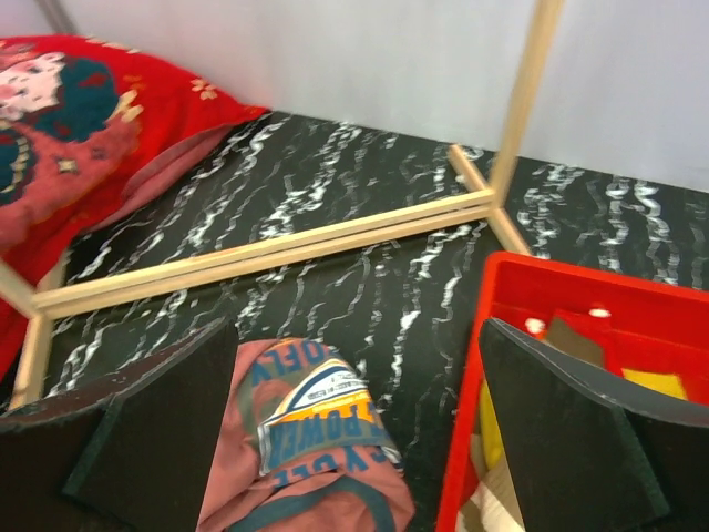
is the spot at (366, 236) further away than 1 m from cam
No
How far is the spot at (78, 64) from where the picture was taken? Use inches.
Roughly 24.7 in
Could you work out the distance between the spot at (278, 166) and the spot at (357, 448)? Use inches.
Roughly 18.8 in
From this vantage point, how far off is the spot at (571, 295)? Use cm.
Roughly 47.1 cm
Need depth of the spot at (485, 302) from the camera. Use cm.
Roughly 43.2 cm
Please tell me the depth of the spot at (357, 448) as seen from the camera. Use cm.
Roughly 35.8 cm
